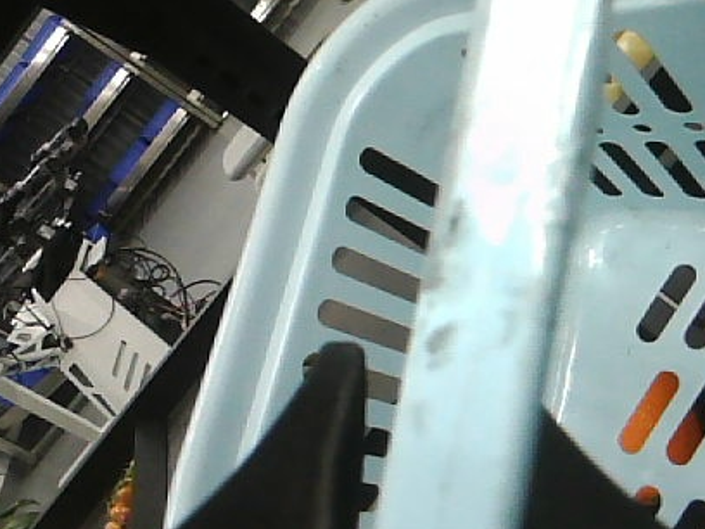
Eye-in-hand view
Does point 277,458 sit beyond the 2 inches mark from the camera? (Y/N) Y.
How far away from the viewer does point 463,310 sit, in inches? 3.1 inches.
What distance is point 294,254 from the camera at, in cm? 25.8 centimeters.
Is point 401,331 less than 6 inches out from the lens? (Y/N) N.
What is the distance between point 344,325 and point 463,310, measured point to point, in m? 0.191 meters.
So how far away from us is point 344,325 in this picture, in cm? 26.9 centimeters.
